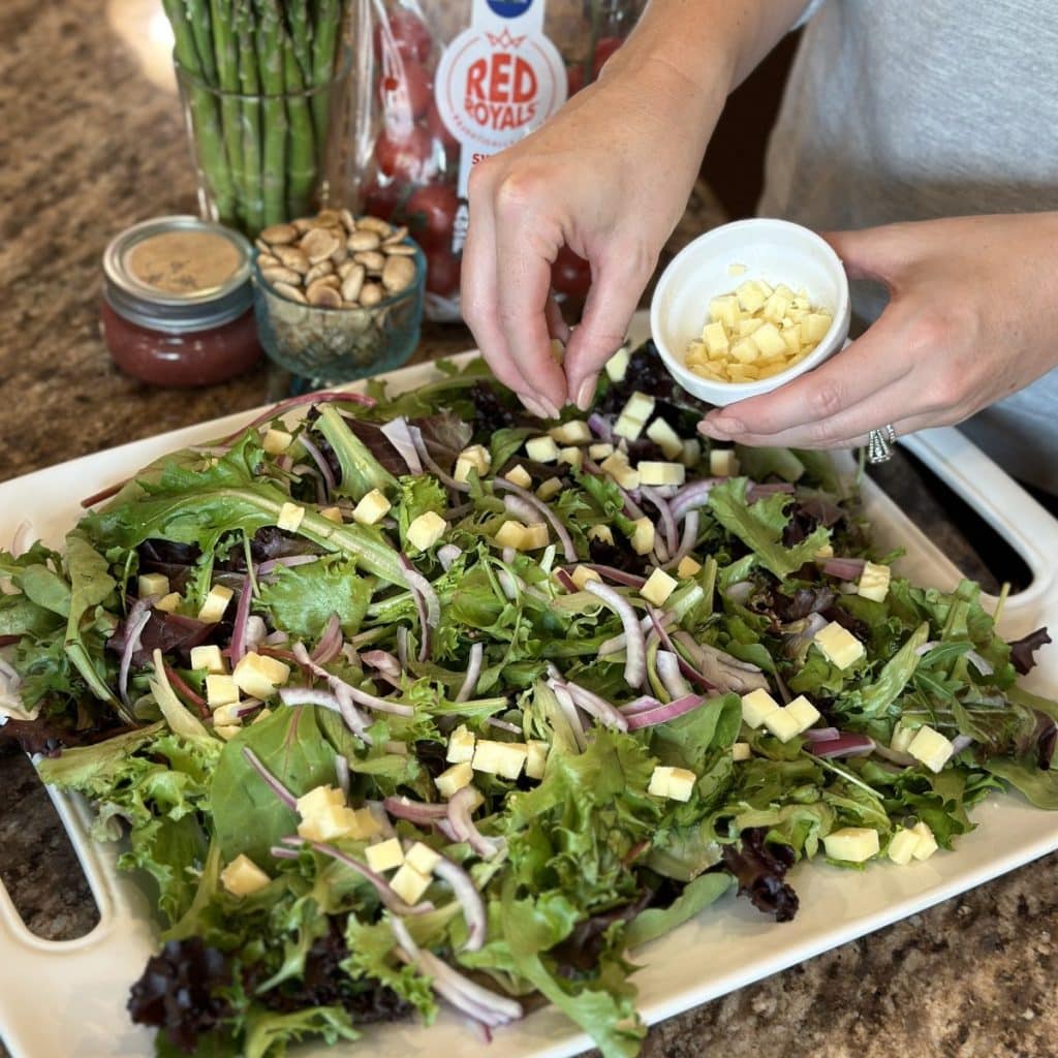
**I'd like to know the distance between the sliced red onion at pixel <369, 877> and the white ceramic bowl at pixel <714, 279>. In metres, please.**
Approximately 0.288 metres.

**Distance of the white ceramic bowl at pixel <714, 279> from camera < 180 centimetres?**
yes

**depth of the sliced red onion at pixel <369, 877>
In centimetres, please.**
Around 66.5 centimetres.

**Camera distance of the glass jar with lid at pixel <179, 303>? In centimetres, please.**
Its depth is about 89.4 centimetres.

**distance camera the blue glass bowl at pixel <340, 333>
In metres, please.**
About 0.894 metres.

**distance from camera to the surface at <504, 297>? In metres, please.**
The surface at <504, 297> sits about 0.741 metres away.

